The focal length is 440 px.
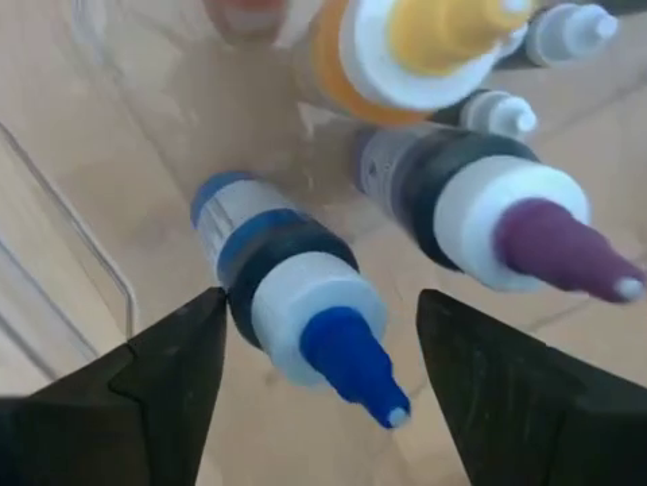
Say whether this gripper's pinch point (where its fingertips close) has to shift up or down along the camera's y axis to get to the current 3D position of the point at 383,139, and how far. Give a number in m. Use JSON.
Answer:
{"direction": "up", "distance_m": 0.051}

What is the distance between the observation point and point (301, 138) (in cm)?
17.3

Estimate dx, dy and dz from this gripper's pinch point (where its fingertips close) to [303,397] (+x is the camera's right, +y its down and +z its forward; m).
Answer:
(-0.011, 0.055, 0.101)

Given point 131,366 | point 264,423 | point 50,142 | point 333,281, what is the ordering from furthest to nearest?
1. point 264,423
2. point 50,142
3. point 333,281
4. point 131,366

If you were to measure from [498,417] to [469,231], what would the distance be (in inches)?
1.38

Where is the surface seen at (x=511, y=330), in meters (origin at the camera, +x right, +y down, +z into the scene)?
(0.034, 0.016, 0.082)

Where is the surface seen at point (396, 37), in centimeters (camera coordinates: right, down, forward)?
(1.3, -3.6, 7.8)

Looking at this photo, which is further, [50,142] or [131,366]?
[50,142]

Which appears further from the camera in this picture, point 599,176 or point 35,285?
point 599,176

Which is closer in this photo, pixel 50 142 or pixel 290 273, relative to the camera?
pixel 290 273

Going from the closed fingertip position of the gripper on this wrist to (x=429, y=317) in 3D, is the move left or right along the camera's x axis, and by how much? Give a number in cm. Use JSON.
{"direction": "right", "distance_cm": 2.3}

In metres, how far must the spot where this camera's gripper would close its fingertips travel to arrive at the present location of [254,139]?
0.090

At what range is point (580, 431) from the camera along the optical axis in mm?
59

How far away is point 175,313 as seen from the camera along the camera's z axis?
8.7cm

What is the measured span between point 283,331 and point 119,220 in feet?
0.376

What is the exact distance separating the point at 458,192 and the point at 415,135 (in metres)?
0.033

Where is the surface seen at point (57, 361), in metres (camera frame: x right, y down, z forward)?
(-0.120, 0.053, 0.187)

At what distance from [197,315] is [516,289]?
0.066m

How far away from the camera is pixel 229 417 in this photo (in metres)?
0.208

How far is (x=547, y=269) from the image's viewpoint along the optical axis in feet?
0.263

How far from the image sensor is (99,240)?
0.174m

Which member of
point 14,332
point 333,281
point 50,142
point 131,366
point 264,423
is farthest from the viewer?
point 264,423

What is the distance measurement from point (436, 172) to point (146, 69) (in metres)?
0.117

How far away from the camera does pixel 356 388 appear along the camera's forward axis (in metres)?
0.080

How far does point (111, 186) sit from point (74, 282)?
0.046 meters

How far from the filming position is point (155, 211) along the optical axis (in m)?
0.174

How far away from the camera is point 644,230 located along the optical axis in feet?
0.680
